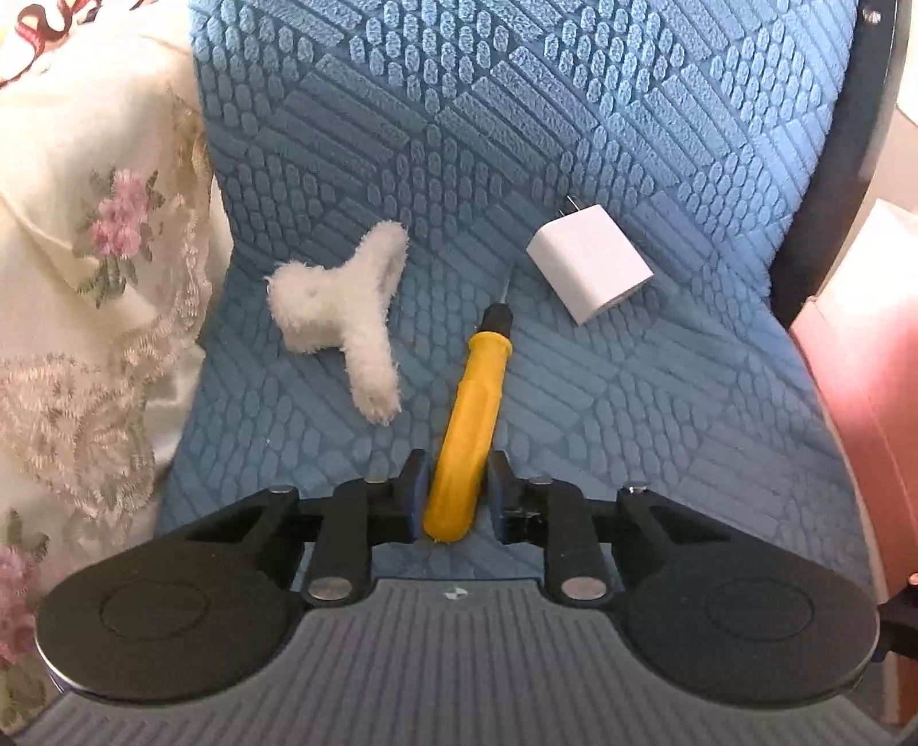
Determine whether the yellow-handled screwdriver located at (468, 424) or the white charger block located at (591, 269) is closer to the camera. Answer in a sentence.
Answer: Of the yellow-handled screwdriver located at (468, 424) and the white charger block located at (591, 269), the one in front from the camera's view is the yellow-handled screwdriver.
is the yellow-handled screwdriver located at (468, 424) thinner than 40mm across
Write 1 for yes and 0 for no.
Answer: 1
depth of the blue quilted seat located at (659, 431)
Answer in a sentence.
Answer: The blue quilted seat located at (659, 431) appears at a camera distance of 190mm.
